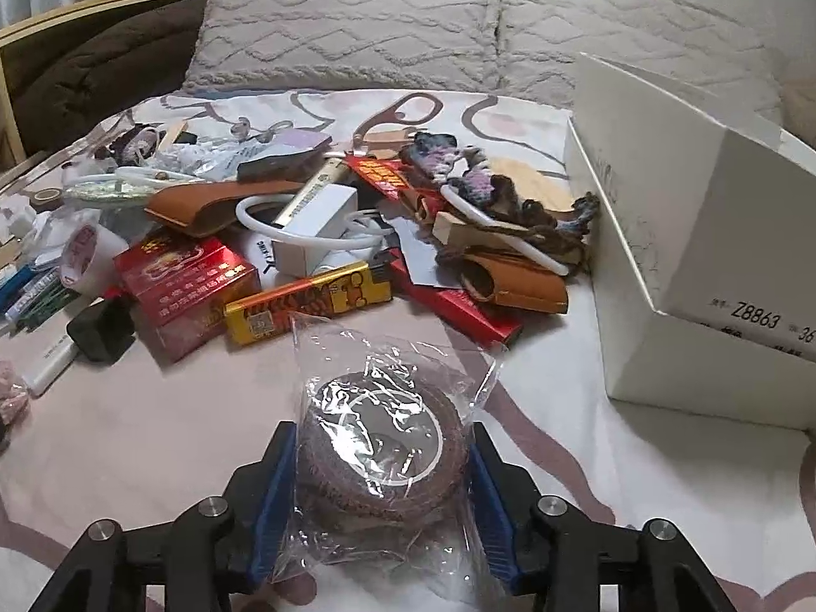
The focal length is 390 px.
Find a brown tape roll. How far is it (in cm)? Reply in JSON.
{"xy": [383, 446], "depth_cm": 9.5}
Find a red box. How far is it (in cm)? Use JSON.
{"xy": [182, 280], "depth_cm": 16.7}
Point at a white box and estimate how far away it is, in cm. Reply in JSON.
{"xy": [662, 360], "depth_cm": 12.1}
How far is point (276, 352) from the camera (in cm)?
16.3
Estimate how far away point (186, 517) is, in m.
0.07
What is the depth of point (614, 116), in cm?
16.8
